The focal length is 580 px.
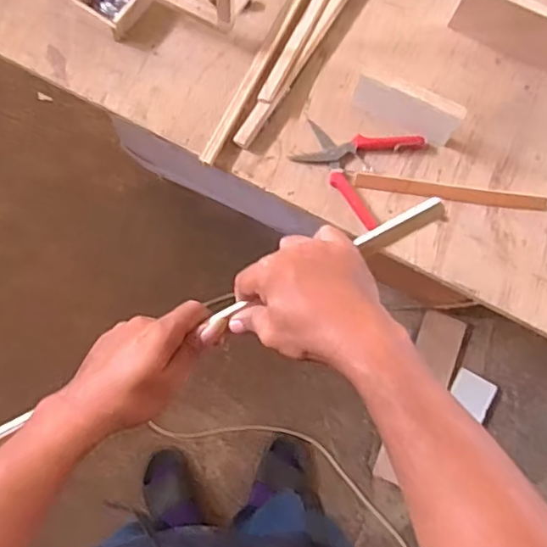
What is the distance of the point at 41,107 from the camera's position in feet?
4.856

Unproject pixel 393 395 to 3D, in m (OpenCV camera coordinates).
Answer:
(0.080, 0.081, 0.404)

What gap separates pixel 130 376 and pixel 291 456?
1014mm

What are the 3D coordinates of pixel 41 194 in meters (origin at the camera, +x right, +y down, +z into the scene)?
(-0.614, -0.211, 1.489)

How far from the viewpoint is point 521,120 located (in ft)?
2.698

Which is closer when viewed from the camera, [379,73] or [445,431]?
[445,431]

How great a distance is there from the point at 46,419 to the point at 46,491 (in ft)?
0.163

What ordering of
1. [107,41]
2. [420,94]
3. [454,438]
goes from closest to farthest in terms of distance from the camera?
1. [454,438]
2. [420,94]
3. [107,41]

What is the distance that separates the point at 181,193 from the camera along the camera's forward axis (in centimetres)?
147.8

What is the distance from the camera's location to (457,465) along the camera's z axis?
38.6 centimetres

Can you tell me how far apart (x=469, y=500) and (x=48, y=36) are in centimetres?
78.1

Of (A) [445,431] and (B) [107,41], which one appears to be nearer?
(A) [445,431]

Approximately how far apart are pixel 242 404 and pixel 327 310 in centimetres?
105.8

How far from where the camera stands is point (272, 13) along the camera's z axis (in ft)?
2.701

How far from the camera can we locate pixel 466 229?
0.789m

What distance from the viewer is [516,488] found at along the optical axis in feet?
1.268

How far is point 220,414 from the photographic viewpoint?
145.2 cm

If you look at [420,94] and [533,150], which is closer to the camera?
[420,94]

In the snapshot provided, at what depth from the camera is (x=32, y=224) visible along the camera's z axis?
148.5 centimetres

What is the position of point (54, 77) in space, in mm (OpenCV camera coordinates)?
(-312, -279, 787)

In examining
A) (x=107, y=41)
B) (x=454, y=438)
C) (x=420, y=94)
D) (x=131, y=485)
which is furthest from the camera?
(x=131, y=485)

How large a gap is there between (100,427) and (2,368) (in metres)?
1.126

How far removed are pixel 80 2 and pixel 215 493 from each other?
1.072 metres
